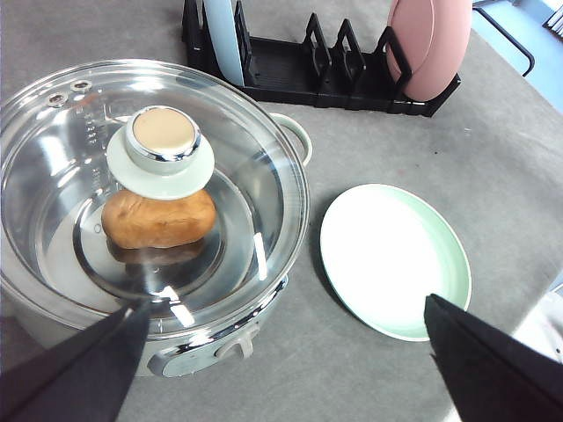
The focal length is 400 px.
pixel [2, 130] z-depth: 28.7 centimetres.
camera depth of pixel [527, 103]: 81.8 centimetres.
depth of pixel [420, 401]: 43.1 centimetres.
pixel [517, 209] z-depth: 64.2 centimetres.
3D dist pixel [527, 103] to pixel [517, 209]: 30.3 centimetres.
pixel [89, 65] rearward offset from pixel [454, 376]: 22.7 centimetres.
